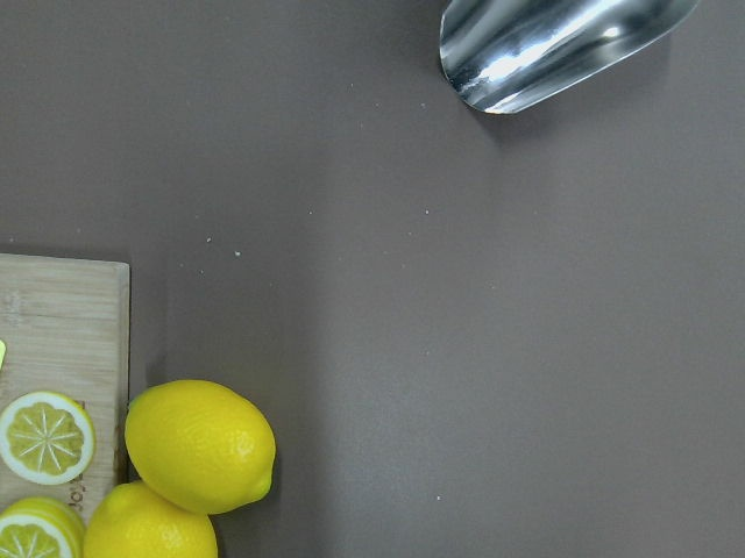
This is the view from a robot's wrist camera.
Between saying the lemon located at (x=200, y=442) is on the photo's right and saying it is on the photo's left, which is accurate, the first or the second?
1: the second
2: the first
1
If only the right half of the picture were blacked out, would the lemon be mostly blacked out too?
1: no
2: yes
1
